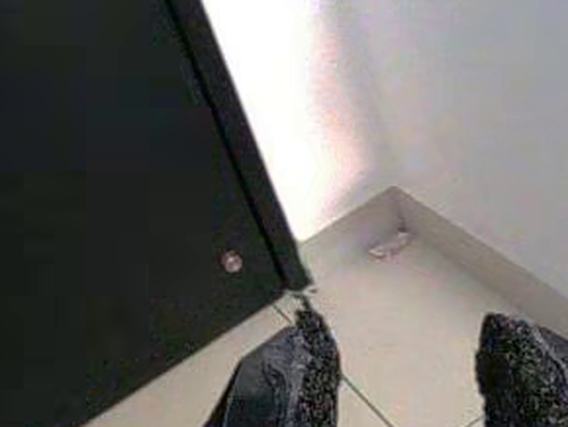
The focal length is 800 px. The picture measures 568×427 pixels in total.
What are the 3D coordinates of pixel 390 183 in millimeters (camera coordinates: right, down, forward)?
(175, -51, 1260)

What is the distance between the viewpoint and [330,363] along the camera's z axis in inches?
3.98

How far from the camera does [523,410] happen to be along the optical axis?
88 mm

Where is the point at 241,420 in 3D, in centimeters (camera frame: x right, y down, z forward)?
(-0.4, 2.2, 8.4)

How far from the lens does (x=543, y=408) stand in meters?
0.08

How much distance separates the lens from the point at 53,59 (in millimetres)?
960

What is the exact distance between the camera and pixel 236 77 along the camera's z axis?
1.08 meters

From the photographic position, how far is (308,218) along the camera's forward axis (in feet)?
4.05

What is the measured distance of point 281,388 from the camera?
8.9 centimetres

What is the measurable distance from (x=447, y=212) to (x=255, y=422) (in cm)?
110.2

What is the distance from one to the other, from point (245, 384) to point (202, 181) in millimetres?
1030

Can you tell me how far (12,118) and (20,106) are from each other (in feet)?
0.06

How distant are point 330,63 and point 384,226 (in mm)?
304

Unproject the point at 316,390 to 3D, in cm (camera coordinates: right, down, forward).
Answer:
(0.4, 2.1, 9.3)

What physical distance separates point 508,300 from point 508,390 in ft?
3.53

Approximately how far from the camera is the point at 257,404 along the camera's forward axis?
0.283 feet

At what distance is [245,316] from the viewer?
1259 millimetres

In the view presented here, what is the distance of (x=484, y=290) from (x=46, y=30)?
697 mm
